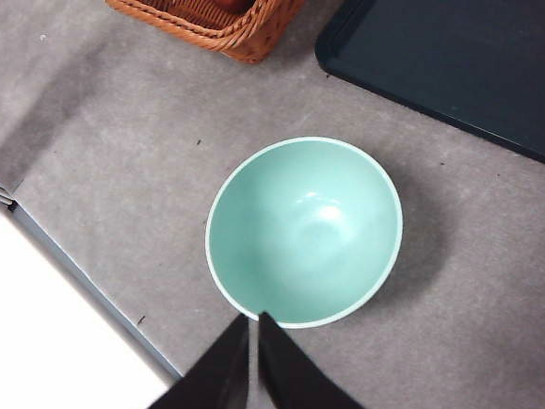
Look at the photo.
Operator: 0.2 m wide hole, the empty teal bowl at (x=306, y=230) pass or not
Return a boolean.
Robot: true
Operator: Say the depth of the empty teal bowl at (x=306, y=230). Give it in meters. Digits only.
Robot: 0.30
